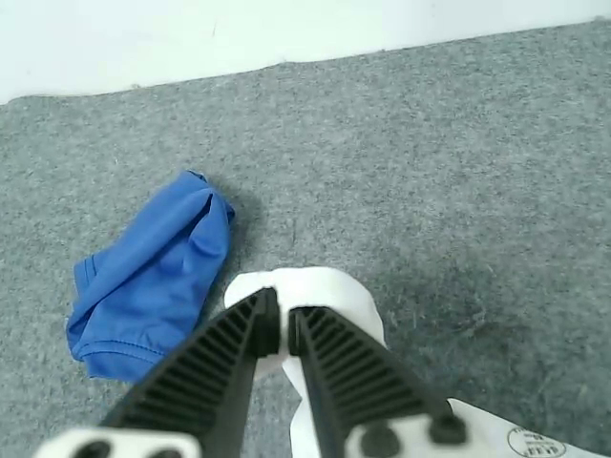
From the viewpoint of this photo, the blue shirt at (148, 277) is 328 mm away.
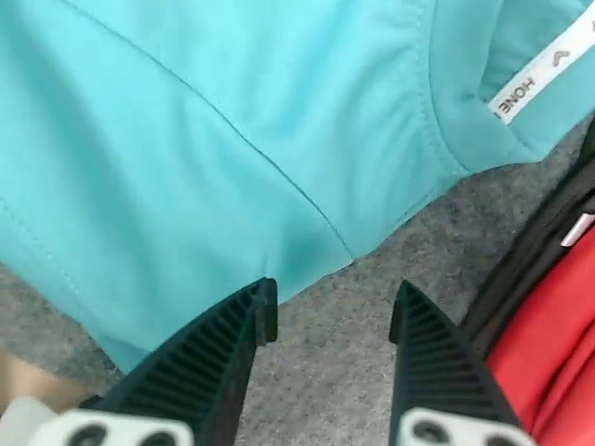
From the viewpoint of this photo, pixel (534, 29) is 155 mm away.
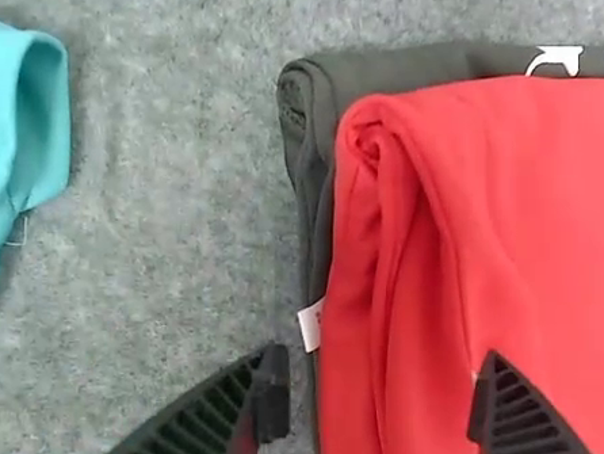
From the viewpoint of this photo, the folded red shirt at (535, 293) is 180 mm away.
